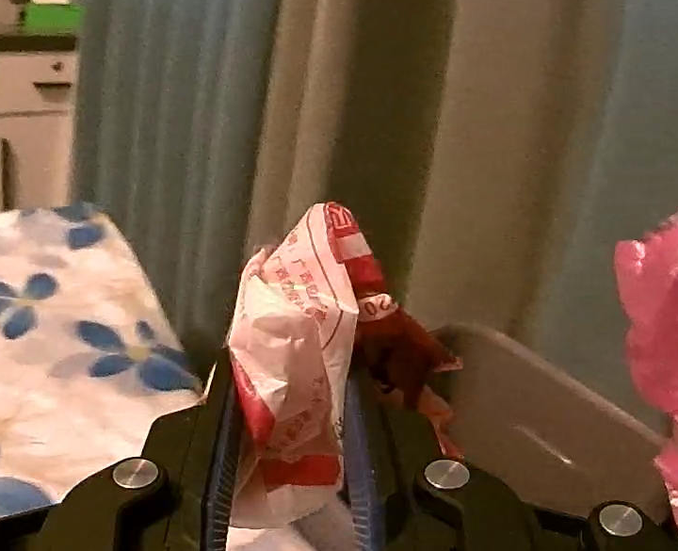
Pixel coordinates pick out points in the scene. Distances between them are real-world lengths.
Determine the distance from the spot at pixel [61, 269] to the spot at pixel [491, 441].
42.2 cm
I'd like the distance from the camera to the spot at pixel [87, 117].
112.9 cm
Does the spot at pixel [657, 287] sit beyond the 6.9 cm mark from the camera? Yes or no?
yes
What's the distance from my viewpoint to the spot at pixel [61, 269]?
50.3 cm
